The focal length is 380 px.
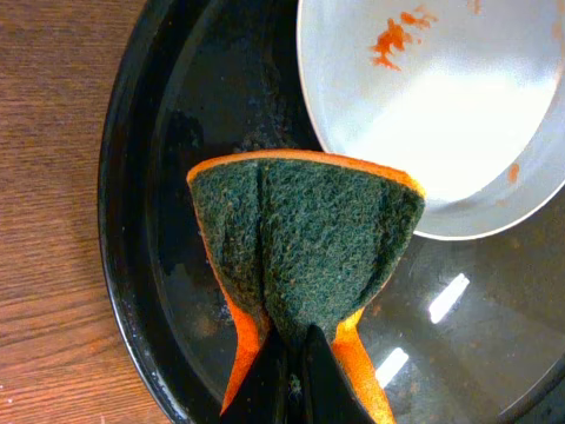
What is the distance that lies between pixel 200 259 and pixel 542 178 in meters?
0.189

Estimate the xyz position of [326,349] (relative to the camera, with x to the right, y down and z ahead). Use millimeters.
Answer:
(9, 29, 80)

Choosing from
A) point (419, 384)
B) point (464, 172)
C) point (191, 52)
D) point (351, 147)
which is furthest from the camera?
point (419, 384)

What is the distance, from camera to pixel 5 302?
0.167m

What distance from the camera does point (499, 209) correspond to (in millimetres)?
204

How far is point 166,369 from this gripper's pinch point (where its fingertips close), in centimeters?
10.2

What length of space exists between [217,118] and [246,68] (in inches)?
1.02

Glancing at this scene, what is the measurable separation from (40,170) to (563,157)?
0.261 m

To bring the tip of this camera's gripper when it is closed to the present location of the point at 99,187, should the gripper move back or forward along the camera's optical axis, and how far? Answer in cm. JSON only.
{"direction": "forward", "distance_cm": 5.3}

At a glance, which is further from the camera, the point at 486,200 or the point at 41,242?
the point at 486,200

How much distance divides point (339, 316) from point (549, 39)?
0.212 m

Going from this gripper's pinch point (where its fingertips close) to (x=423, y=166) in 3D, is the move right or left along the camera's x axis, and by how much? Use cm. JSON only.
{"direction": "right", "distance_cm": 7.3}

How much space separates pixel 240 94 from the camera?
0.572 feet

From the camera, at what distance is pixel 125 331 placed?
161mm

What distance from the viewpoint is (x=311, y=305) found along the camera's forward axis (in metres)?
0.087

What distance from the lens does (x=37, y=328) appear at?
0.172m

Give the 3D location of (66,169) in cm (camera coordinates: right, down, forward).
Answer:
(-9.1, -1.8, 16.5)

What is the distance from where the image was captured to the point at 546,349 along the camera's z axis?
0.847 ft

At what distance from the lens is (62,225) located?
169mm

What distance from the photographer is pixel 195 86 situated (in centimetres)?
16.8

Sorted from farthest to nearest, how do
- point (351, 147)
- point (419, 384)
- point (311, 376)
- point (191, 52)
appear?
point (419, 384)
point (351, 147)
point (191, 52)
point (311, 376)

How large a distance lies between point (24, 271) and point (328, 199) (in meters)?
0.148

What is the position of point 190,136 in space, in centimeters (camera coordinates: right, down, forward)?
(-4.1, -3.4, 17.1)

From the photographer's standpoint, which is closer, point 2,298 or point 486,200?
point 2,298

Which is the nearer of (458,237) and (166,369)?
(166,369)

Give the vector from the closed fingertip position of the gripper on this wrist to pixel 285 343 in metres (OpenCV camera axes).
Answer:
(-0.002, -0.005, -0.012)

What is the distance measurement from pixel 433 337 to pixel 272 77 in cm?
17.8
